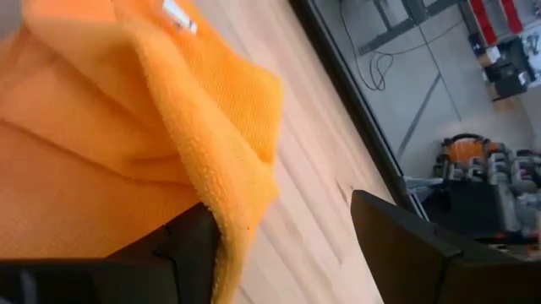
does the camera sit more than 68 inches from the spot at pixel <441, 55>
Yep.
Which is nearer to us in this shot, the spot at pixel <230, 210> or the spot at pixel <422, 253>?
spot at pixel <422, 253>
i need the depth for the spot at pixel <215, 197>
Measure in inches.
3.6
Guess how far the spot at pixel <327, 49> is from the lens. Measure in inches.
11.5
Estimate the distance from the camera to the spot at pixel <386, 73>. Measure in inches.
102.8
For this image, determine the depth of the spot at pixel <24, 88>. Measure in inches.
4.7
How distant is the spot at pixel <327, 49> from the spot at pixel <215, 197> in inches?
9.8
